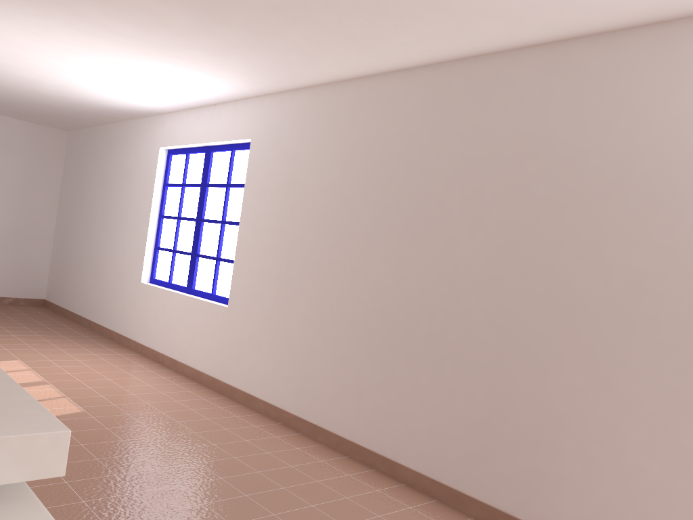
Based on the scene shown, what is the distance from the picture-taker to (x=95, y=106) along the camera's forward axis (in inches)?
253

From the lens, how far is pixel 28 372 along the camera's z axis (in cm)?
479

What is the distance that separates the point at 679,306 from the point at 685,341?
0.15m

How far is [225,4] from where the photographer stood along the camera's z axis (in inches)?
125

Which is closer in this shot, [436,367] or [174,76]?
[436,367]

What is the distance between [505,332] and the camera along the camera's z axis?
312cm

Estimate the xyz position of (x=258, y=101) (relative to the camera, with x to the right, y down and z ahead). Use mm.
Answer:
(-741, -1332, 5036)

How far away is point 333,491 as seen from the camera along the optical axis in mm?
3222

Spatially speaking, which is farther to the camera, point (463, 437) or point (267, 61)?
point (267, 61)

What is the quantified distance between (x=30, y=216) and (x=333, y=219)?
591 cm

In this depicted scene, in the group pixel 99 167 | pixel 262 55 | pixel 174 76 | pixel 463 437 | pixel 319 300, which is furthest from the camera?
pixel 99 167

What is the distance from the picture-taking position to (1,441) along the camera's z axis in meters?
1.20

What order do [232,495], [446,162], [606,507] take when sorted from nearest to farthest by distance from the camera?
1. [606,507]
2. [232,495]
3. [446,162]

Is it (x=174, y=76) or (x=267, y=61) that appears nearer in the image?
(x=267, y=61)

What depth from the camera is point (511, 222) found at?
10.4 ft

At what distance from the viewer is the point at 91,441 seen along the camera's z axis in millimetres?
3475

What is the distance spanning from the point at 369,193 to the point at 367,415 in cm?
143

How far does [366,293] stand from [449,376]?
820mm

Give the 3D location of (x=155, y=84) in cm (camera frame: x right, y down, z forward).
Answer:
(-163, -149, 511)

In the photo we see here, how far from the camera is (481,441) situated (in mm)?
3159

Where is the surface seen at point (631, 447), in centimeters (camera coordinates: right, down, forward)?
(124, 82, 262)

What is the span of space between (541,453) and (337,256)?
184cm

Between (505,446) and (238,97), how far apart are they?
11.8ft
